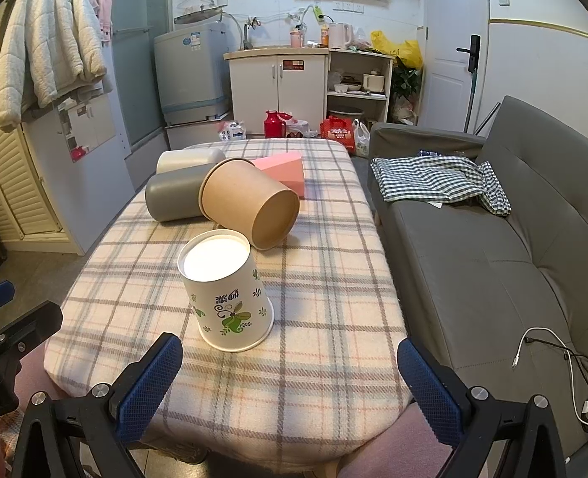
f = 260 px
[request] Between the spot at pixel (186, 380) and the spot at pixel (330, 42), what's closest to the camera?
[reply] spot at pixel (186, 380)
[request] Please report the distance between the lens and the spot at pixel (432, 214). I need it in metres. Round it. Leave out the unit.
[reply] 0.7
[request] distance from the spot at pixel (207, 413) to the spot at pixel (276, 88) (metres)? Round it. Leave out the unit.
[reply] 2.0
[request] How much distance separates the camera from the spot at pixel (348, 49) (metres)? Round it. Leave out the unit.
[reply] 1.5
[request] Tell me the distance from the viewpoint to the spot at pixel (276, 88). I need it in metres. Round it. Leave out the unit.
[reply] 1.7
[request] Distance between the spot at pixel (348, 49) and the spot at pixel (418, 75) please
I need it in metres. Round it. Leave out the unit.
[reply] 0.6
[request] distance camera the spot at pixel (418, 75)
I need it in metres. Round it. Leave out the unit.
[reply] 1.6
